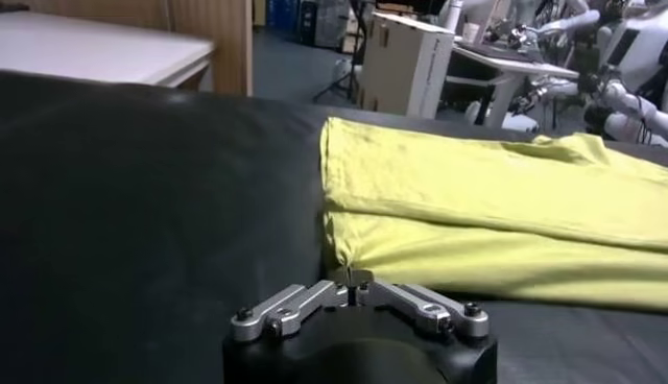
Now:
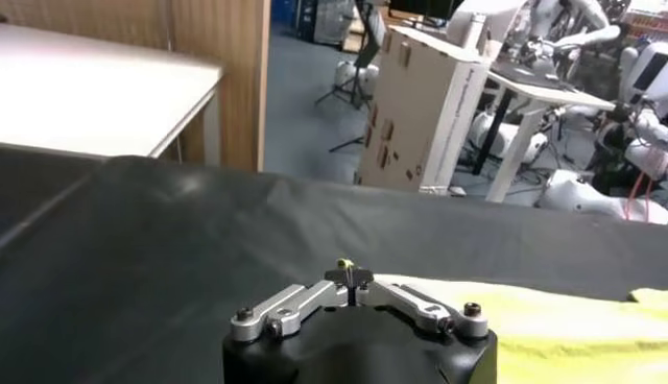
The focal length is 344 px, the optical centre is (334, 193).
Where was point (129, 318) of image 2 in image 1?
[126, 151]
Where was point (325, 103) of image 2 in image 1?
[323, 99]
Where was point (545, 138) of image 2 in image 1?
[535, 123]
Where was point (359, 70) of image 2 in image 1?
[355, 66]
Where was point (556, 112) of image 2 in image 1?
[539, 92]
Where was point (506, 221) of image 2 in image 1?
[431, 127]
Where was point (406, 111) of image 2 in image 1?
[387, 86]
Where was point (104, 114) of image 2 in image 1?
[111, 64]
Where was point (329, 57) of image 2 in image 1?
[328, 58]
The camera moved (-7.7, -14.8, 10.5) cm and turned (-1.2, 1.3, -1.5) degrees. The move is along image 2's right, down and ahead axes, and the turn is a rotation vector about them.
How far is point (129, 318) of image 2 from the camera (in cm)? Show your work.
Match in image 1: (126, 151)
Lens distortion: small
Corrected for the turn = (126, 151) rotated by (1.2, -1.3, 1.5) degrees = (116, 137)
Parallax in y = 137 - 318 = -181 px
Pixels from centre = 137 - 193 = -56 px
Depth = (focal length * move down - pixels from centre * move ahead) / parallax = (344 * (-14.8) - (-56) * 10.5) / (-181) = (-5091.2 - (-588)) / (-181) = -4503.2 / (-181) = 24.9 cm
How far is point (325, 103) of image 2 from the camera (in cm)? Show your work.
Match in image 1: (323, 99)
Lens distortion: small
Corrected for the turn = (323, 99) rotated by (1.2, -1.3, 1.5) degrees = (318, 91)
Parallax in y = 91 - 103 = -12 px
Pixels from centre = 91 - 193 = -102 px
Depth = (focal length * move down - pixels from centre * move ahead) / parallax = (344 * (-14.8) - (-102) * 10.5) / (-12) = (-5091.2 - (-1071)) / (-12) = -4020.2 / (-12) = 335.0 cm
